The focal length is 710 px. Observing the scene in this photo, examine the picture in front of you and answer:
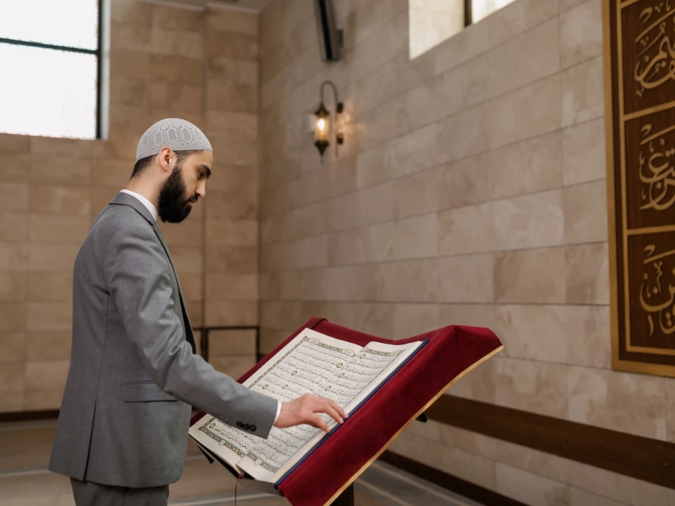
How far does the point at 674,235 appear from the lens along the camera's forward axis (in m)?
2.98

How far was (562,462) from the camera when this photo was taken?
11.7 feet

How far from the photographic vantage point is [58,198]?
7.10 meters

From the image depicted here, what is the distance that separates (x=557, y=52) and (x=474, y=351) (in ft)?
8.11

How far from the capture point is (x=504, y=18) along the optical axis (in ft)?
13.3

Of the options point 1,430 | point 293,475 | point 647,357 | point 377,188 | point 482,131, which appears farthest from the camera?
point 1,430

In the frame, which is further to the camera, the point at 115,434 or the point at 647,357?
the point at 647,357

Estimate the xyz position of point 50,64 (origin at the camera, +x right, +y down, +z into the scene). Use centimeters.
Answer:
(-300, -196, 734)

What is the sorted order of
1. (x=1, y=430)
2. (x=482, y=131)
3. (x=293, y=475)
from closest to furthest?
(x=293, y=475)
(x=482, y=131)
(x=1, y=430)

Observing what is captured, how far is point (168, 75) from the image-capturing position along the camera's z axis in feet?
25.1

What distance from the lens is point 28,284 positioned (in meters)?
6.95

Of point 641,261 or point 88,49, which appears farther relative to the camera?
point 88,49

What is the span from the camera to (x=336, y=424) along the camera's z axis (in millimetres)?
1551

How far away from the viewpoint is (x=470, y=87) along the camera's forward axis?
4315 mm

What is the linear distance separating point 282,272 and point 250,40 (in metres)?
2.70

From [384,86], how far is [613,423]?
9.82 ft

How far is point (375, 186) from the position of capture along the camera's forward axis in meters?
5.37

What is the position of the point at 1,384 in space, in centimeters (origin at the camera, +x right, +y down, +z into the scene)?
(-324, 127, 679)

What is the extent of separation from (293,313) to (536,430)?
11.4ft

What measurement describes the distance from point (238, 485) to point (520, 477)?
1.78m

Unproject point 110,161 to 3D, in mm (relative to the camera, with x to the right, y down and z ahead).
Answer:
(-2349, -944, 7303)

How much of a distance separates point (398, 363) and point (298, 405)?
0.25 m

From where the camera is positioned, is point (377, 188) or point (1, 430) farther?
point (1, 430)
